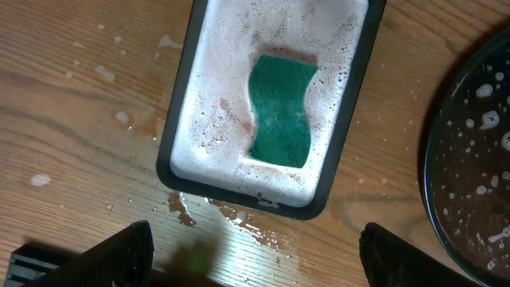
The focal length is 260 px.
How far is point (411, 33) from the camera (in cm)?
30.0
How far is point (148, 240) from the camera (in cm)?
9.4
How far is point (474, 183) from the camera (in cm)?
31.9
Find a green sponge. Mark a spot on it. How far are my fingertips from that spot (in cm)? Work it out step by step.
Where the fingertips would meet: at (254, 235), depth ≈ 9.5 cm
Green sponge: at (280, 112), depth ≈ 27.5 cm
Ahead = object depth - fingertip depth = 27.5 - 9.5 = 18.0 cm
Right of the fingertips ≈ 2.6 cm
Down from the fingertips ≈ -6.8 cm
Straight-line distance = √(ahead² + right² + down²) = √(18.0² + 2.6² + (-6.8)²) = 19.4 cm
